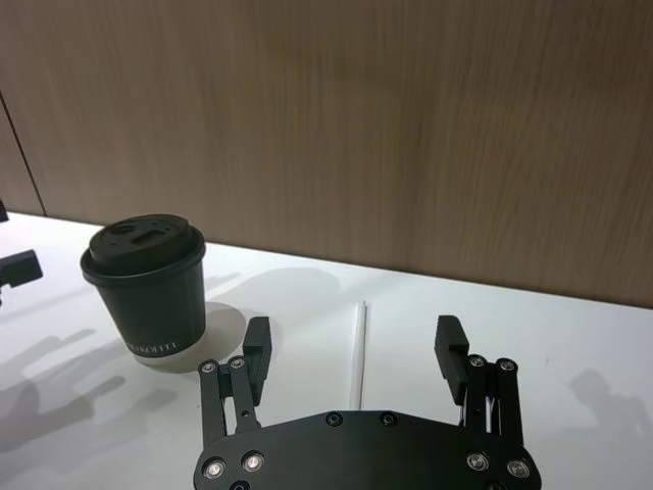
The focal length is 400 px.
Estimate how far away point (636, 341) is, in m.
0.353
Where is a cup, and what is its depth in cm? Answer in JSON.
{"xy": [141, 260], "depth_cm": 27.4}
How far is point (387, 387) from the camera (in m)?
0.309
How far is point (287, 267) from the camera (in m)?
0.463
